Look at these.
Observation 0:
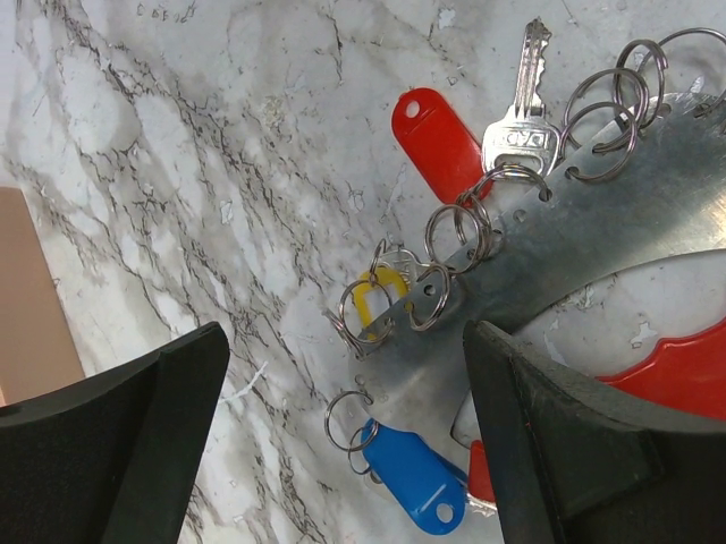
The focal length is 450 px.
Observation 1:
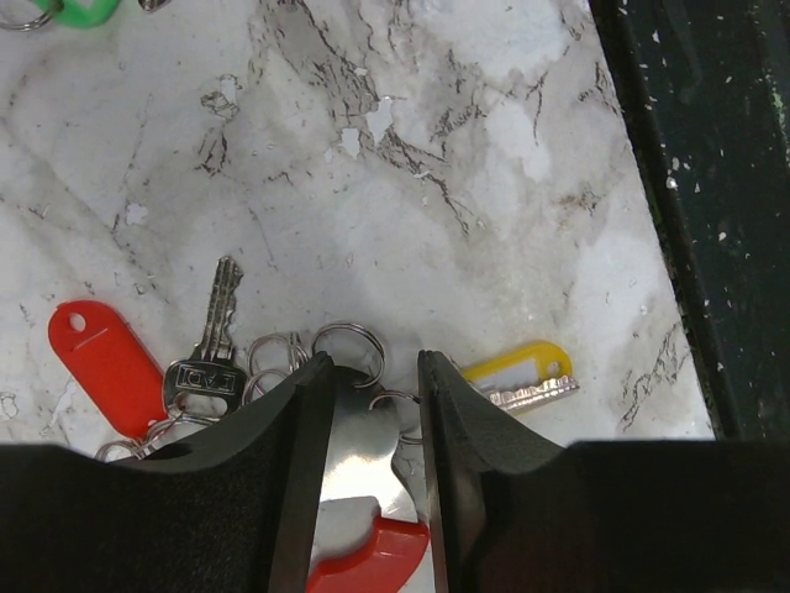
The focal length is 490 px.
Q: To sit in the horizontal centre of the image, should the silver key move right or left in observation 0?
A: Left.
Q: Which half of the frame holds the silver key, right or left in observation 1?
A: Left.
